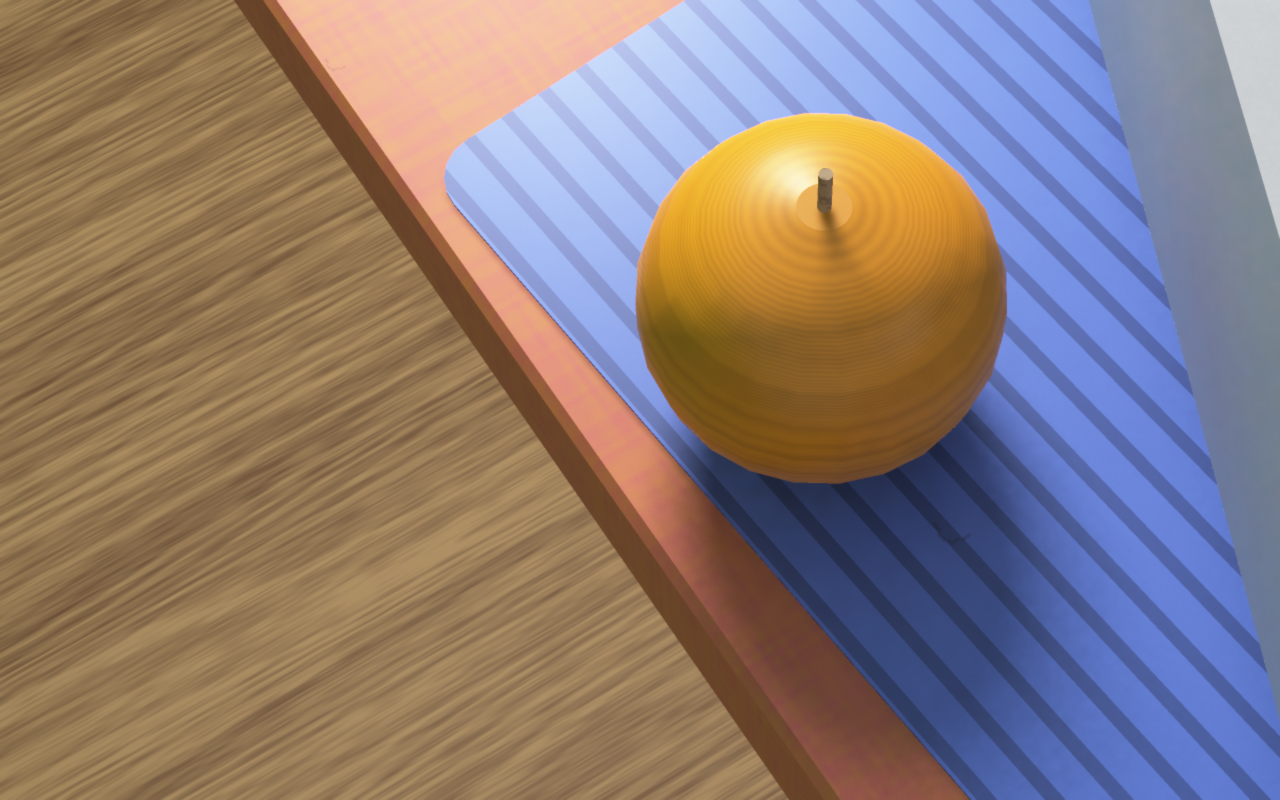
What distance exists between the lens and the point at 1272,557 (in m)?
0.447

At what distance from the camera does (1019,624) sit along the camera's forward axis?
1.533ft

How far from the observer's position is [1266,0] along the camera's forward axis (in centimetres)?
43.9

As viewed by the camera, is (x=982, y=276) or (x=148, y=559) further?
(x=148, y=559)

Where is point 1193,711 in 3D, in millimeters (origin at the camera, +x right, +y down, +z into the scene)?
(99, 56, 458)

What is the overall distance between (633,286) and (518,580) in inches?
33.80

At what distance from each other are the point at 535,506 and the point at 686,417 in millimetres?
919

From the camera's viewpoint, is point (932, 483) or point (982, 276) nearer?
point (982, 276)

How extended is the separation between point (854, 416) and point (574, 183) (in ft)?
0.336

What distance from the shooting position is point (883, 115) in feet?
1.710

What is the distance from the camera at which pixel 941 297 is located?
1.438 ft

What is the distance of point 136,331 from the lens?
1.434 metres

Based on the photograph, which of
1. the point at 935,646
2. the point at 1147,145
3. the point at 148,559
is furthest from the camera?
the point at 148,559

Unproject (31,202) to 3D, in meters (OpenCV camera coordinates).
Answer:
(-0.350, -0.114, 1.478)

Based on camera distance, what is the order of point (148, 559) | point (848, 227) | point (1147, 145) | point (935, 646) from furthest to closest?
point (148, 559), point (1147, 145), point (935, 646), point (848, 227)

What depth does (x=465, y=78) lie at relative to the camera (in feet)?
1.740

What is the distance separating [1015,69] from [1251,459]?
11.1cm

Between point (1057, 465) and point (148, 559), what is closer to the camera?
point (1057, 465)

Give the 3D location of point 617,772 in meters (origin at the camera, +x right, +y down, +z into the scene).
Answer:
(-0.011, 0.189, 1.300)

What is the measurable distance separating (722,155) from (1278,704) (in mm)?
139

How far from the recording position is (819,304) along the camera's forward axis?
433 mm

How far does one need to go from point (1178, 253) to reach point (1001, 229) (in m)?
0.038

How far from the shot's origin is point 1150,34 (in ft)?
1.589
